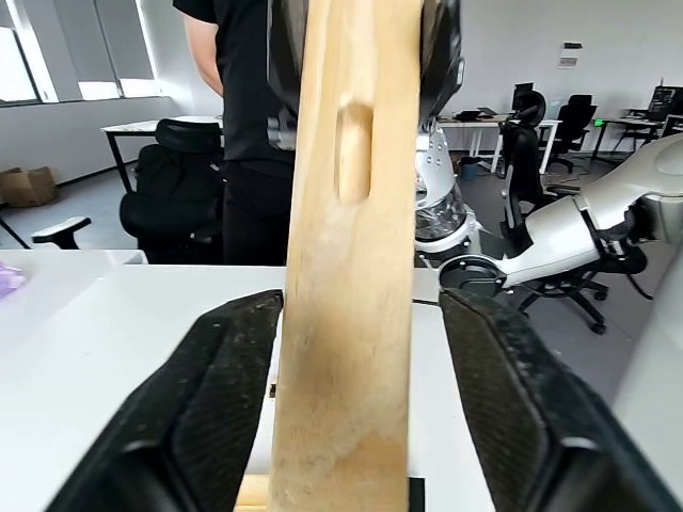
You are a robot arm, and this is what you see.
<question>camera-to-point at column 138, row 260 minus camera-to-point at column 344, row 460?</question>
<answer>67.7 cm.</answer>
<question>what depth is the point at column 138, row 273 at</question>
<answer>70.2 cm.</answer>
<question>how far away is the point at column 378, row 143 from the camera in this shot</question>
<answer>9.5 cm.</answer>
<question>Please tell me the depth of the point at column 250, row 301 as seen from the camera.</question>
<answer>8.4 cm.</answer>
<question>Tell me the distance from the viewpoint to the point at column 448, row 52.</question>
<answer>9.9 cm.</answer>
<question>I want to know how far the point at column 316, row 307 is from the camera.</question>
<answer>9.2 cm.</answer>
